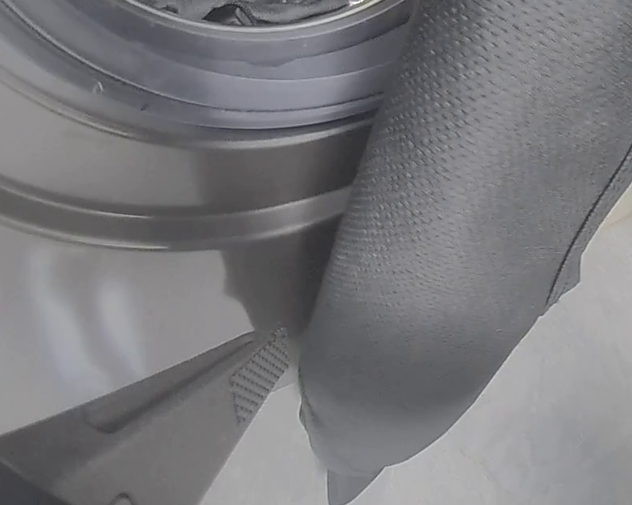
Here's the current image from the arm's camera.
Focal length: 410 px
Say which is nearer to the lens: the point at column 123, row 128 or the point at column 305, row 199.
The point at column 123, row 128.

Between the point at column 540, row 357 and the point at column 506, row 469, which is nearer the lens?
The point at column 506, row 469.

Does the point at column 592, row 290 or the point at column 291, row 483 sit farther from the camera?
The point at column 592, row 290.

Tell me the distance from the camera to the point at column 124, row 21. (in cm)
18 cm.

